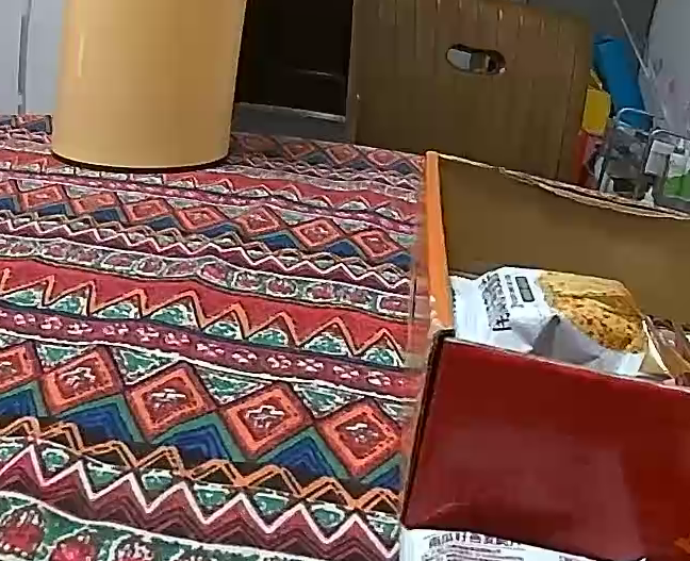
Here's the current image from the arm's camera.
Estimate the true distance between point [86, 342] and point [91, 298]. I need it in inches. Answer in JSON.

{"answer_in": 1.7}

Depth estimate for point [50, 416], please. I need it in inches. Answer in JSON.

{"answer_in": 10.2}

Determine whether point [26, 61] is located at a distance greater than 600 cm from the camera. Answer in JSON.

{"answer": false}

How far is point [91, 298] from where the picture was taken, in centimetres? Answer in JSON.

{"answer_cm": 35.8}

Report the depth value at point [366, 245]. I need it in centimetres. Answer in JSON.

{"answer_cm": 46.6}

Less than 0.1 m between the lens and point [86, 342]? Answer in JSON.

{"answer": false}

